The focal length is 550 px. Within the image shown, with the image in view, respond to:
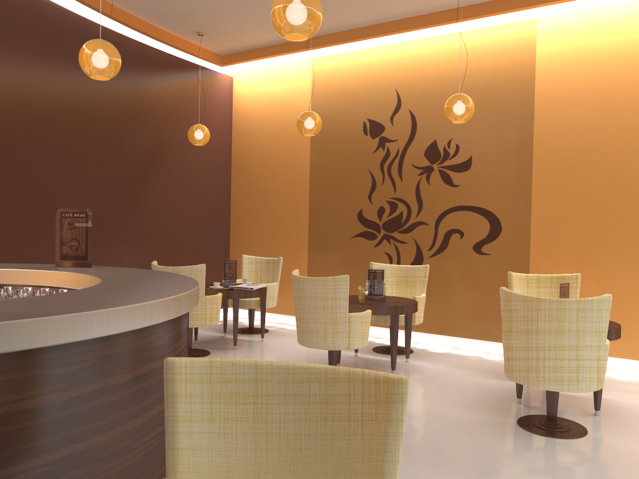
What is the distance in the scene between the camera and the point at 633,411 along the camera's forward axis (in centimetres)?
445

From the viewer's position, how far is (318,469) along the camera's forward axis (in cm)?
168

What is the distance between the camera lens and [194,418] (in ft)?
5.47

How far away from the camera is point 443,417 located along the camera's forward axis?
419cm

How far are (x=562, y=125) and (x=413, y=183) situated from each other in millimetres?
1880

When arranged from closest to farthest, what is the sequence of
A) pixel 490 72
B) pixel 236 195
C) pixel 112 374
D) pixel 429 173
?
pixel 112 374 → pixel 490 72 → pixel 429 173 → pixel 236 195

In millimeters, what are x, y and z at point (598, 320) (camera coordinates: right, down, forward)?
(1845, 539, 3664)

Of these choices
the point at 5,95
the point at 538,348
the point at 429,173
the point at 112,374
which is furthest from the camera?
the point at 429,173

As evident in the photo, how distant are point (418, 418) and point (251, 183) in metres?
5.34

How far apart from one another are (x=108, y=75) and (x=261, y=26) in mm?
3498

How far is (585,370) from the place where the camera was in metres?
3.70

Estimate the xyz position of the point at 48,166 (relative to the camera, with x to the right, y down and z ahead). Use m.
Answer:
(-2.93, -0.79, 5.98)

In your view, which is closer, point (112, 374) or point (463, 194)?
point (112, 374)

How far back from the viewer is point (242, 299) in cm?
721

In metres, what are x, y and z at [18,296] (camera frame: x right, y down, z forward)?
(-1.97, 0.37, 3.62)

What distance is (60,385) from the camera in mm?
1932

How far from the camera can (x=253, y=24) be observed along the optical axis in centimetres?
708

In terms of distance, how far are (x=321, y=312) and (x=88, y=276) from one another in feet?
6.81

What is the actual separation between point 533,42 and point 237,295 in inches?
176

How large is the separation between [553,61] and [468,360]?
3.49 meters

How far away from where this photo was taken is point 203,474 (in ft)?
5.46

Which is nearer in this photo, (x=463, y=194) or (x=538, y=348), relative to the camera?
(x=538, y=348)

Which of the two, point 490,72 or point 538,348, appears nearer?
point 538,348
